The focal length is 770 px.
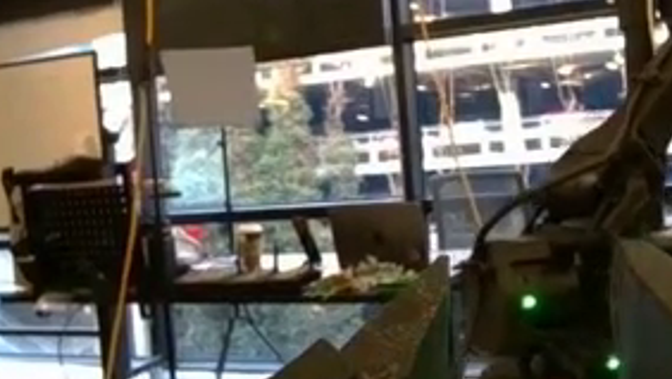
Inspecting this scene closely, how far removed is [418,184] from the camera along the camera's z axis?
136.56 inches

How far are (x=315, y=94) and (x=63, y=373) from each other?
72.02 inches

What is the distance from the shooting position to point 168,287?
7.928 ft

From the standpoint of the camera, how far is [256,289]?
2.277m

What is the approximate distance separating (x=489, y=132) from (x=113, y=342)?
1.730 metres

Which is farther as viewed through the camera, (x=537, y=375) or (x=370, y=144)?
(x=370, y=144)

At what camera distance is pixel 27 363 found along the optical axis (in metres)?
4.171

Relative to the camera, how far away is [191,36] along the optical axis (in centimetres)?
389.8

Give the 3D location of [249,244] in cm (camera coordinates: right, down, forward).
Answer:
(-28.0, 18.1, 268.0)

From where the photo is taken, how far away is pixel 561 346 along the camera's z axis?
51.5 cm

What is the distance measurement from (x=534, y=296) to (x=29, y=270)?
2.375 m

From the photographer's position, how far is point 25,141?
390.2cm

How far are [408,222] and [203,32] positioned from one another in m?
1.944

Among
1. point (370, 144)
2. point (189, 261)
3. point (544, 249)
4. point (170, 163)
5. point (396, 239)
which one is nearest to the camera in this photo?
point (544, 249)

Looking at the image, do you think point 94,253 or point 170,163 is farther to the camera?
point 170,163

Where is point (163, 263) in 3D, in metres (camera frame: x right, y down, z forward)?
(-0.506, 0.218, 2.428)

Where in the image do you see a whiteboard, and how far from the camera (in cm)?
(8, 139), 394.2 cm

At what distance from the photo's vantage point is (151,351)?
12.265 feet
